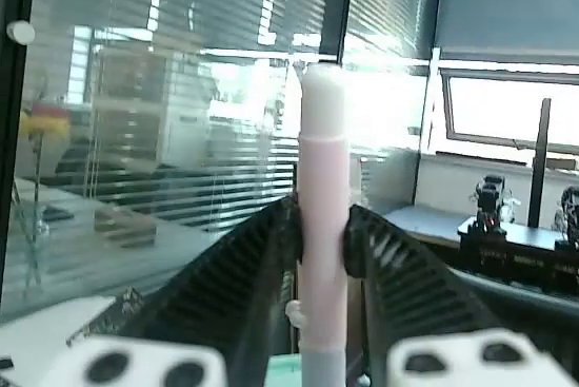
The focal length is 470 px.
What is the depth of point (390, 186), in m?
1.812
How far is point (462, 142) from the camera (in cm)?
204.7
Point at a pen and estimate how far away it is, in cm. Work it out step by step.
Pixel: (322, 146)
Edge pixels: (301, 225), (345, 225)
Size in pixels = 345 - 301 = 44 px
Physical size ≈ 1.2 cm
Depth = focal length · physical size / size in pixels = 470 · 1.2 / 44 = 12.8 cm
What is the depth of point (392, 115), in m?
1.771
